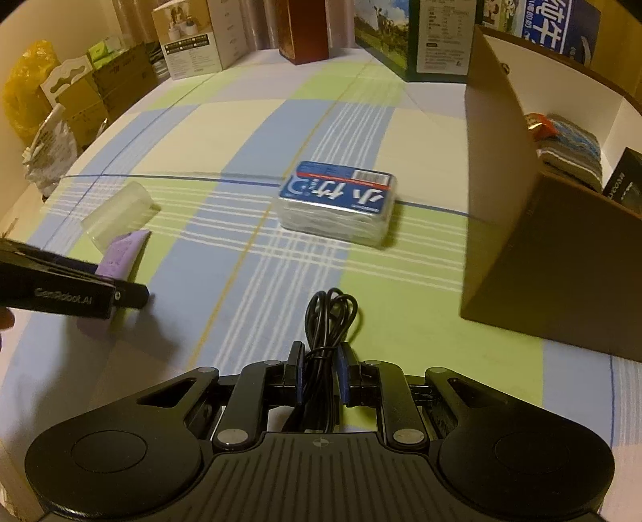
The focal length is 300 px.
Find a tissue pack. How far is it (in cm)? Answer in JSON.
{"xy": [341, 200], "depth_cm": 19.9}
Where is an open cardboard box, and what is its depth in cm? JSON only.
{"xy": [505, 192], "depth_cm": 11.9}
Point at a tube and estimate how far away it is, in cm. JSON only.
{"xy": [120, 252], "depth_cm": 21.3}
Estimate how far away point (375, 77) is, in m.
0.379
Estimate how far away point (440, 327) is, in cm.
17.3
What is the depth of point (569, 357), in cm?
14.7
